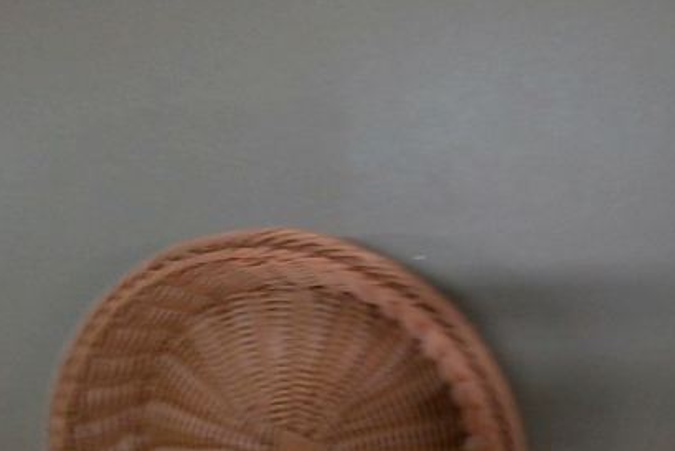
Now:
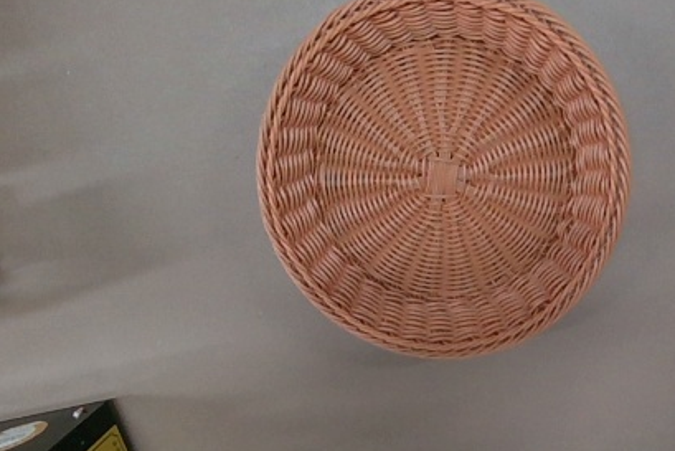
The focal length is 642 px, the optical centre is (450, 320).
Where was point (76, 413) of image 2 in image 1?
out of view
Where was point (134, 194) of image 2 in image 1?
out of view
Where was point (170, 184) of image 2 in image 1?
out of view
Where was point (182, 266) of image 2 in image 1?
out of view
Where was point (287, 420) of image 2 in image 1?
out of view
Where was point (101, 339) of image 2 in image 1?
out of view
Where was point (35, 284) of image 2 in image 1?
out of view
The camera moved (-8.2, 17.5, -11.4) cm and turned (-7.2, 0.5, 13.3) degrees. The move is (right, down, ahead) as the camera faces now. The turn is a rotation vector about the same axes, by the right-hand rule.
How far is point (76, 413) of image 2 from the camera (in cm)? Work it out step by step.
In image 1: out of view, so can't triangulate
Depth ≈ 59.8 cm
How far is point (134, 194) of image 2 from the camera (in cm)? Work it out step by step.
In image 1: out of view, so can't triangulate
Depth ≈ 56.3 cm
